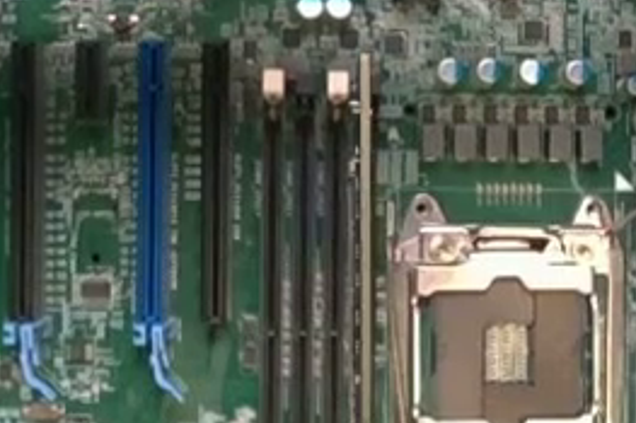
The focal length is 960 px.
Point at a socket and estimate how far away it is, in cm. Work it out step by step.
Pixel: (501, 351)
Opposite edges: (392, 351), (625, 351)
Apparent size = 625 - 392 = 233 px
True size ≈ 7.7 cm
Depth = focal length × true size / apparent size = 960 × 7.7 / 233 = 31.7 cm
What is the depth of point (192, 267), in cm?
31.4
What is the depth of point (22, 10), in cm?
31.3
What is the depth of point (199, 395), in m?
0.31
